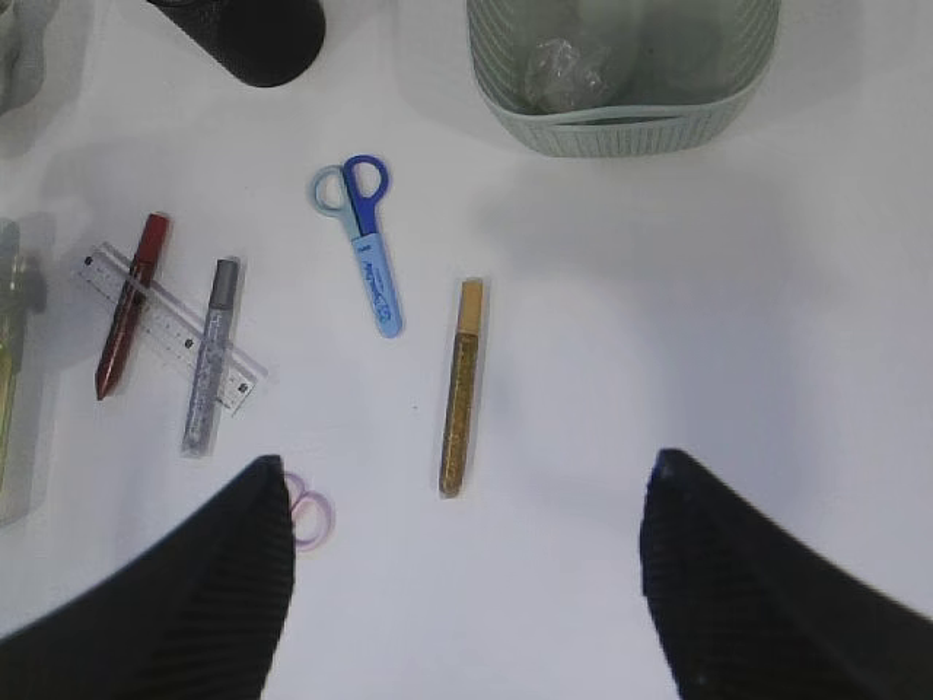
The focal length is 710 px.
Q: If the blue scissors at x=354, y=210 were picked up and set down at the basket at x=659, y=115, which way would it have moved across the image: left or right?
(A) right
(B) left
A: A
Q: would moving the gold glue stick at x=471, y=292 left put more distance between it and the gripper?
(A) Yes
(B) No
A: B
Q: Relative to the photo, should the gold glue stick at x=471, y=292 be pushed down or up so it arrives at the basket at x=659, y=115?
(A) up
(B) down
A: A
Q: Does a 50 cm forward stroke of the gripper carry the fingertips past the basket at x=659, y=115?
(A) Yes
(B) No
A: A
